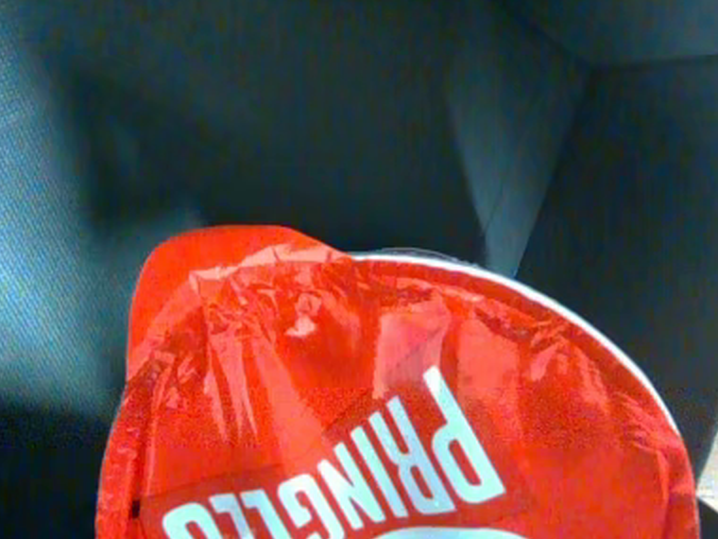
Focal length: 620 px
Comparing pixel (531, 420) with pixel (713, 466), the nearer to the camera is pixel (531, 420).
Pixel (615, 538) lies at roughly 3in from the camera.
The z-distance from the camera to pixel (422, 27) is 7in.
From pixel (201, 165) to pixel (615, 538) it is 5in.
For pixel (150, 375) versus pixel (201, 165), closer to the camera is pixel (150, 375).
The segment joining pixel (713, 466) and pixel (531, 420) has a length of 11in.
In the real scene, pixel (150, 375) and pixel (422, 27) are separated by 5in, point to point.
